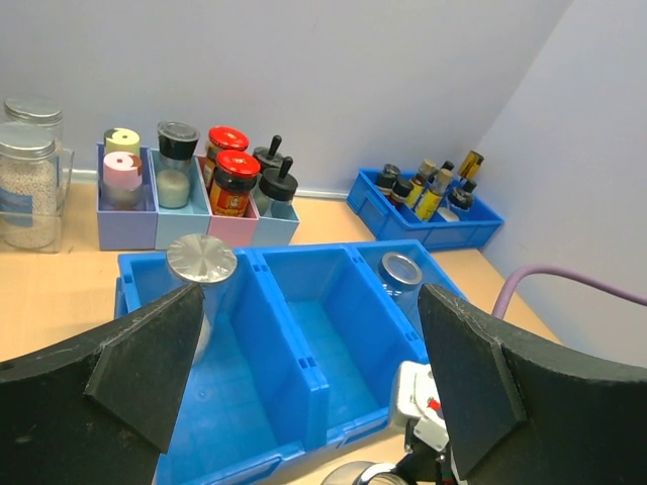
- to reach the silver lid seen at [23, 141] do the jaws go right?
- no
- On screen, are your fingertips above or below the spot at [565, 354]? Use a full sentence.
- In the picture, the fingertips are above the spot at [565, 354].
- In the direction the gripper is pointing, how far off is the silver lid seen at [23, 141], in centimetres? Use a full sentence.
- Measured along the approach axis, the fingertips are short of the silver lid seen at [23, 141] by 28 cm.
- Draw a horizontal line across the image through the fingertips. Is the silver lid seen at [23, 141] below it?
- No.
